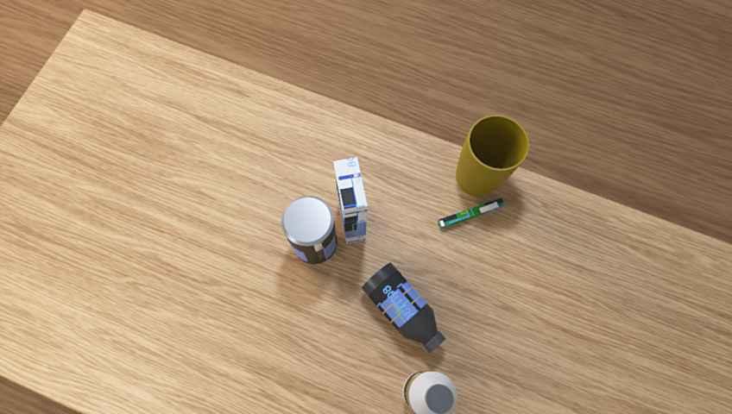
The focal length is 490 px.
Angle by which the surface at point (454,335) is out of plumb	90 deg
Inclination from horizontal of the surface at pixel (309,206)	0 deg
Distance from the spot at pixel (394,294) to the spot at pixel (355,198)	15.5 centimetres
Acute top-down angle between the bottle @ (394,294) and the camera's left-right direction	49 deg
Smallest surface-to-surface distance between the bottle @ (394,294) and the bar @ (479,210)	9.5 centimetres
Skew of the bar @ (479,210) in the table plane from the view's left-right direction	20 deg
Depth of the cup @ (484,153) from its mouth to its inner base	12.2 centimetres
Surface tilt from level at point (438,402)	0 deg
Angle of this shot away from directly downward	18 deg
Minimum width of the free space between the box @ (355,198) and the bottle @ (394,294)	5.3 centimetres
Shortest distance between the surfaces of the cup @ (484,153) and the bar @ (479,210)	1.3 centimetres
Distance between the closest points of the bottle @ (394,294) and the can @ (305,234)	6.6 centimetres
